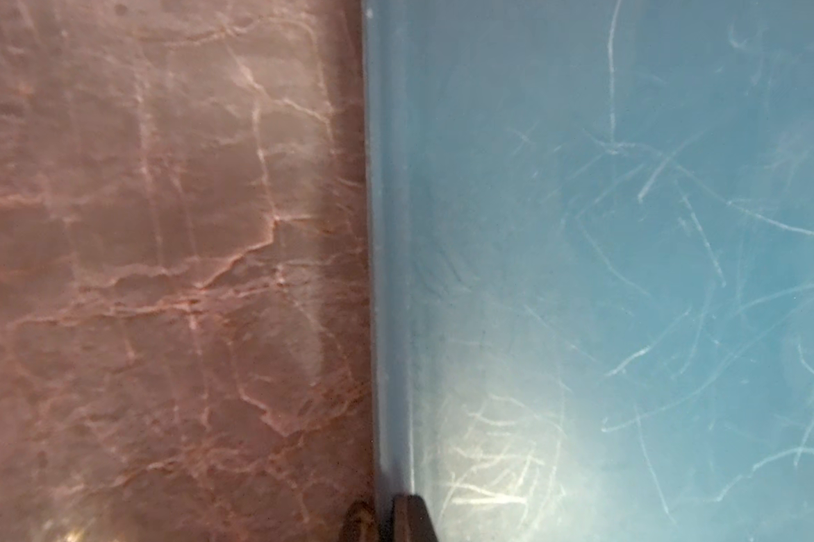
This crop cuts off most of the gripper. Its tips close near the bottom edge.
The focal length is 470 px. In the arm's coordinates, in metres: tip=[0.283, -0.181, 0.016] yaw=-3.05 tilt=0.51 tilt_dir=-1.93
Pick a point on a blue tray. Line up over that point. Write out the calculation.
Blue tray: pixel (667, 31)
Spot straight below the gripper: (383, 510)
Error right in the image ~ 0.061 m
Error up in the image ~ 0.096 m
Image right, in the arm's axes = (cos(yaw), sin(yaw)) = (cos(-3.05), sin(-3.05)) = (-0.996, -0.091)
Image up, in the arm's axes = (-sin(yaw), cos(yaw)) = (0.091, -0.996)
Move = error right * image right + error up * image up = 0.061 * (-0.996, -0.091) + 0.096 * (0.091, -0.996) = (-0.052, -0.101) m
New position = tip + move = (0.283, -0.181) + (-0.052, -0.101) = (0.231, -0.282) m
Length of the move = sqrt((-0.052)**2 + (-0.101)**2) = 0.114 m
Lined up before moving (within 0.02 m)? 0.114 >= 0.02, so no
